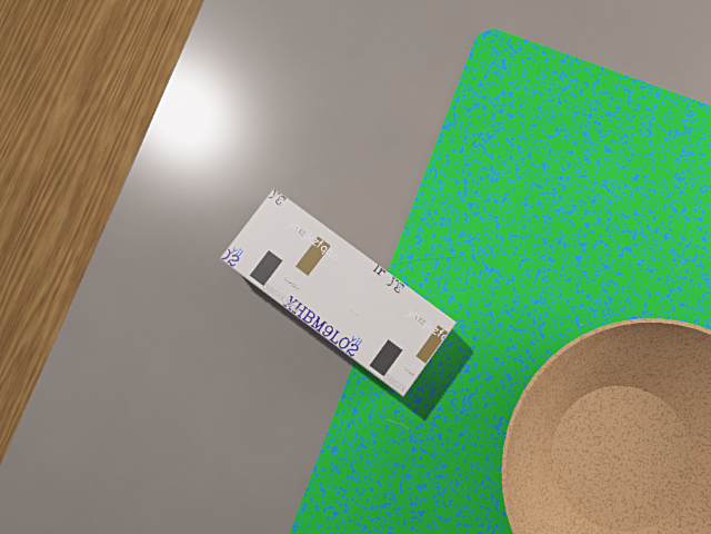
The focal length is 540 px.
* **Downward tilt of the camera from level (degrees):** 84
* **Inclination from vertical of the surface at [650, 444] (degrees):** 90
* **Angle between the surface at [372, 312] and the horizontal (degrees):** 0
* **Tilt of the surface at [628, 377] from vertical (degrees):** 49
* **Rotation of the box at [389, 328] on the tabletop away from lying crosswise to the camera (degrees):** 37
